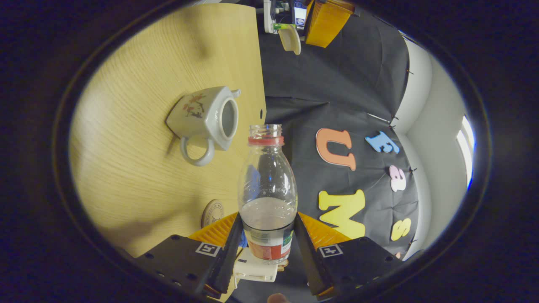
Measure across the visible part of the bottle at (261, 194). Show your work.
Real span ≈ 5.1 cm
Edge pixels: (238, 194), (296, 194)
Apparent span = 296 - 238 = 58 px
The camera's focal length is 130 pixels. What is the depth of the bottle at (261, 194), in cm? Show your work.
Depth = focal length * real span / apparent span = 130 * 5.1 / 58 = 11.4 cm
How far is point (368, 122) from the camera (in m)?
1.150
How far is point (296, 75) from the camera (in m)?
0.956
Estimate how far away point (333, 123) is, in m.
1.026
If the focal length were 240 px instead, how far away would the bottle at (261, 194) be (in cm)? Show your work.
Depth = focal length * real span / apparent span = 240 * 5.1 / 58 = 21.1 cm
